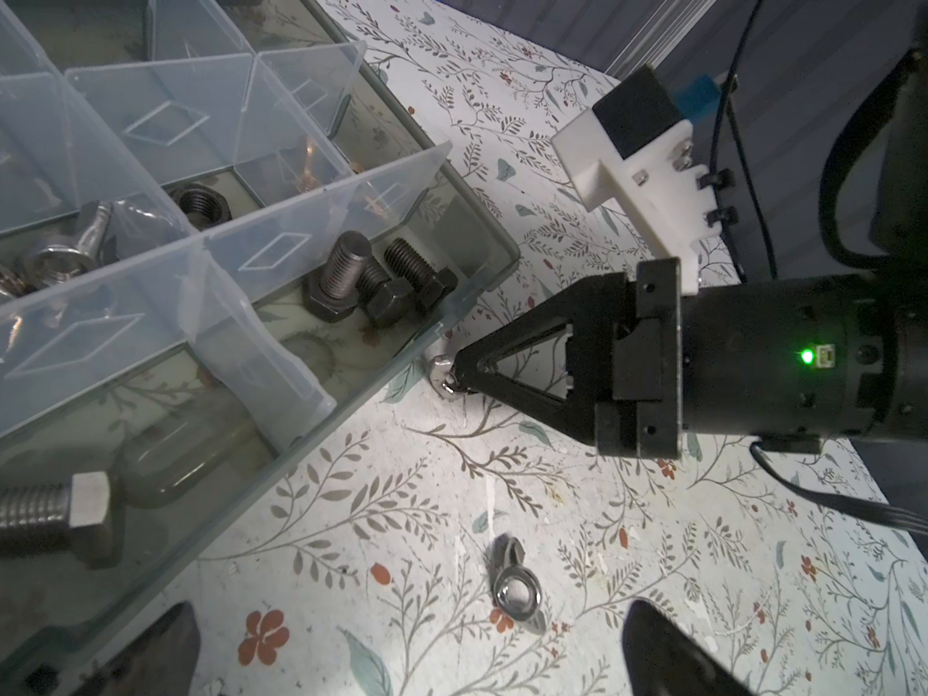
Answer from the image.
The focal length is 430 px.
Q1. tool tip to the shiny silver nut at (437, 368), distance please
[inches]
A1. Looks like 5.4 inches.

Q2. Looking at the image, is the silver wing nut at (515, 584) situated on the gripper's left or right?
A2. Easy: right.

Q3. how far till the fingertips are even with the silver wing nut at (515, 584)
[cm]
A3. 7.4 centimeters along the approach axis.

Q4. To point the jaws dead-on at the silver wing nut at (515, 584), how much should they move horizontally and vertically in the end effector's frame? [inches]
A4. You'd move 1.9 inches right and 3.1 inches down.

